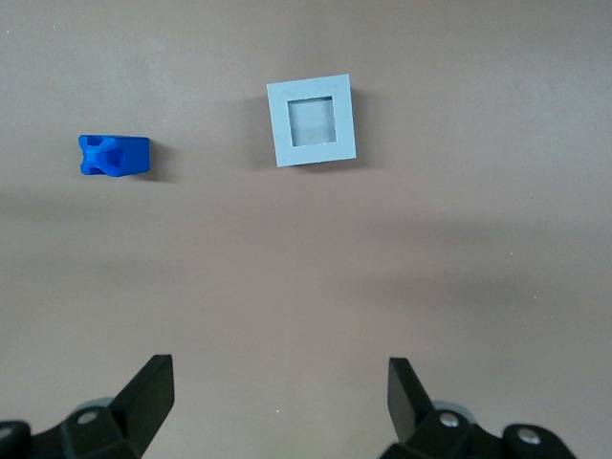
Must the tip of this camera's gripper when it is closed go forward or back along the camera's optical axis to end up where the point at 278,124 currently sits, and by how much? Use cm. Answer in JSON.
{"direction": "forward", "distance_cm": 25.4}

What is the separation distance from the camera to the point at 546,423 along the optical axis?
22.59 inches

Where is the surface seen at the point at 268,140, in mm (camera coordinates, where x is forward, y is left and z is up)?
(490, 56, 120)

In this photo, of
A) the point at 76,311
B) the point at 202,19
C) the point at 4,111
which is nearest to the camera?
the point at 202,19

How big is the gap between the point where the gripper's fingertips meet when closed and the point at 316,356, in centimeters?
43.0

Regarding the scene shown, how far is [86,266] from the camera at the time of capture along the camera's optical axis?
21.16 inches

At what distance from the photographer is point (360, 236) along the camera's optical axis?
0.516 m

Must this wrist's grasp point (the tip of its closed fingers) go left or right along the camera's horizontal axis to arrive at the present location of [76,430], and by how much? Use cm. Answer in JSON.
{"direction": "left", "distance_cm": 4.8}

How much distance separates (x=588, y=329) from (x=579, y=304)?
4.4 centimetres

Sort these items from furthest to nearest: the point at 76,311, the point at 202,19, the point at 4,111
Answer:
the point at 76,311 → the point at 4,111 → the point at 202,19

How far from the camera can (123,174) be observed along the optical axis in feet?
1.451

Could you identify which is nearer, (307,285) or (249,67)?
(249,67)

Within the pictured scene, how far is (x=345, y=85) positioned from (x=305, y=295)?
29.2cm

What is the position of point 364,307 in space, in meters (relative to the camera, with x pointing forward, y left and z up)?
(0.541, -0.080, -0.113)

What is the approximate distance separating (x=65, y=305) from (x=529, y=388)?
2.362ft

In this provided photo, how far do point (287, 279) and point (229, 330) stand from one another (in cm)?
12.1

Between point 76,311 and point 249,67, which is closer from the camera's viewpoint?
point 249,67

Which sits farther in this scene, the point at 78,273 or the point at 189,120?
the point at 78,273

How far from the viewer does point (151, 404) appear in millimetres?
120

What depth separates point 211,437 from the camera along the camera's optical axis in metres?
0.601

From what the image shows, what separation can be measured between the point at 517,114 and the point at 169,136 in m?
0.459

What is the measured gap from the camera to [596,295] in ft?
1.725

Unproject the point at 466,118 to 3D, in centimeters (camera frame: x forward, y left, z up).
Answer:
(47.7, -20.3, 14.6)

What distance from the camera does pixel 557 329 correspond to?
53.9cm

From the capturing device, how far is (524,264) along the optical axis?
0.519m

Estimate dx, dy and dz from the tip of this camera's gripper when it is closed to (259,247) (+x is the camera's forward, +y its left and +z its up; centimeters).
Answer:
(36.9, 6.2, 2.9)

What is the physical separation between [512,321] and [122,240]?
22.81 inches
